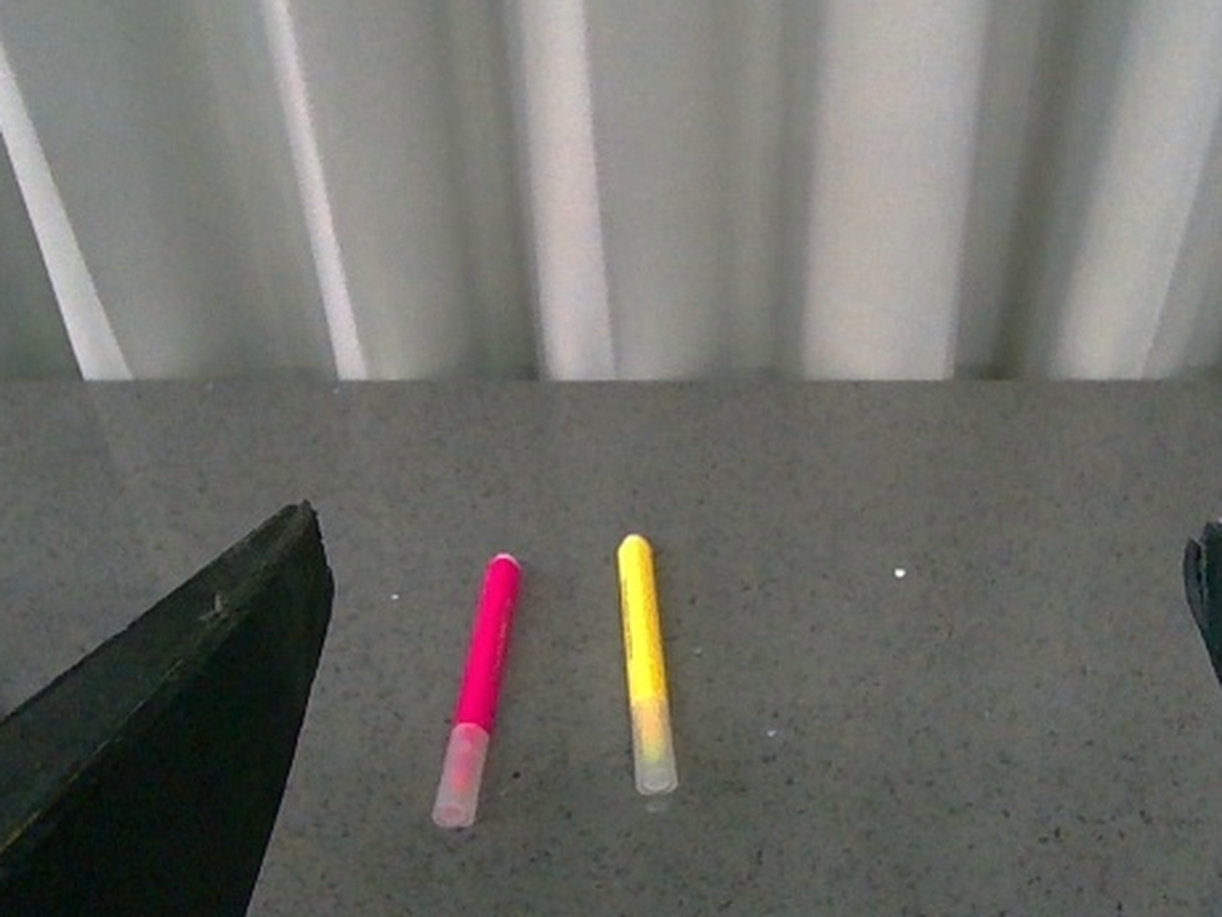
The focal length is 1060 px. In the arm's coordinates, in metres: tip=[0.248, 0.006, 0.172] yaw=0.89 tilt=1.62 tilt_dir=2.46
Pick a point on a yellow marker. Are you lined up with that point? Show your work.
Yellow marker: pixel (646, 679)
Spot straight below the gripper: below the picture
Error right in the picture ~ -0.022 m
Error up in the picture ~ 0.238 m
Picture right, in the arm's axes = (cos(yaw), sin(yaw)) = (cos(0.89), sin(0.89)) = (0.629, 0.777)
Picture up, in the arm's axes = (-sin(yaw), cos(yaw)) = (-0.777, 0.629)
Move = error right * picture right + error up * picture up = -0.022 * (0.629, 0.777) + 0.238 * (-0.777, 0.629) = (-0.199, 0.133) m
Goal = tip + move = (0.248, 0.006) + (-0.199, 0.133) = (0.049, 0.139) m
Length of the move = sqrt((-0.199)**2 + 0.133**2) = 0.239 m
Lined up (within 0.02 m)? 0.239 >= 0.02, so no
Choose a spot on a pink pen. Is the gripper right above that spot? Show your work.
Pink pen: pixel (476, 711)
Spot straight below the gripper: below the picture
Error right in the picture ~ -0.090 m
Error up in the picture ~ 0.223 m
Picture right, in the arm's axes = (cos(yaw), sin(yaw)) = (cos(0.89), sin(0.89)) = (0.629, 0.777)
Picture up, in the arm's axes = (-sin(yaw), cos(yaw)) = (-0.777, 0.629)
Move = error right * picture right + error up * picture up = -0.090 * (0.629, 0.777) + 0.223 * (-0.777, 0.629) = (-0.230, 0.070) m
Goal = tip + move = (0.248, 0.006) + (-0.230, 0.070) = (0.018, 0.076) m
Length of the move = sqrt((-0.230)**2 + 0.070**2) = 0.240 m
Lined up (within 0.02 m)? 0.240 >= 0.02, so no
